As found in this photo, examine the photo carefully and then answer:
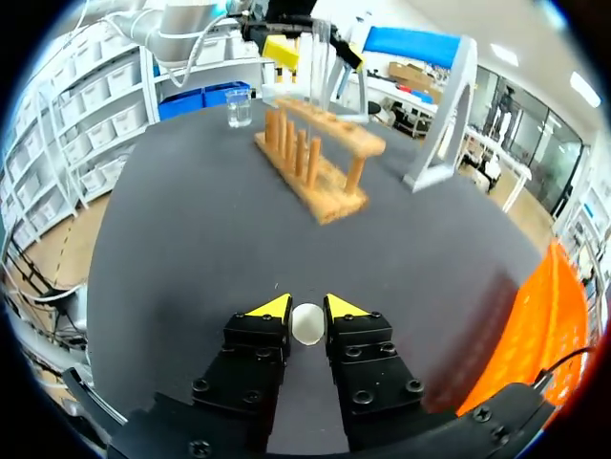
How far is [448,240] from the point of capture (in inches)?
8.45

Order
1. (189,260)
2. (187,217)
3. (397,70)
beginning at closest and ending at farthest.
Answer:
1. (189,260)
2. (187,217)
3. (397,70)

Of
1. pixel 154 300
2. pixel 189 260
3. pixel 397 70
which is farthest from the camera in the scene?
pixel 397 70

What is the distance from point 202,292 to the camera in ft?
0.50

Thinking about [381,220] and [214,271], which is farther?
[381,220]

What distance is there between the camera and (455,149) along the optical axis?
11.55 inches

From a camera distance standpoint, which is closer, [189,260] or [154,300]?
[154,300]

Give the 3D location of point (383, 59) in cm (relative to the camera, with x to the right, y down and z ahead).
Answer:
(119.7, -265.3, 230.4)

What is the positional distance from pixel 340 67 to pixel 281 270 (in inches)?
17.78

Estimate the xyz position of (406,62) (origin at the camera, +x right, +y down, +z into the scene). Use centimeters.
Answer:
(174.6, -290.0, 245.3)

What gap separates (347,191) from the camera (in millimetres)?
231

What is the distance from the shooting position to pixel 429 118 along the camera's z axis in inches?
103.22

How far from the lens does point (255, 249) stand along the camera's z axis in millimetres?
190

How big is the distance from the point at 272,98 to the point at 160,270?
1.904 feet

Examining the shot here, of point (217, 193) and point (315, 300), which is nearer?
point (315, 300)

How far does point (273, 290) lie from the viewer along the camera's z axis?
16.2 cm

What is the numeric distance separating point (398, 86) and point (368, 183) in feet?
7.42

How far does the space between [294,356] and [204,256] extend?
12.4 cm

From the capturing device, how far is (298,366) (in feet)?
0.39

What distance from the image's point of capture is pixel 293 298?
158 mm

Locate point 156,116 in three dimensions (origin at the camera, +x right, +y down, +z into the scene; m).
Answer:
(-1.328, -0.925, 1.174)

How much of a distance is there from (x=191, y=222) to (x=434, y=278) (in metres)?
0.28

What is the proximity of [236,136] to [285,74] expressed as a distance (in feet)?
7.29
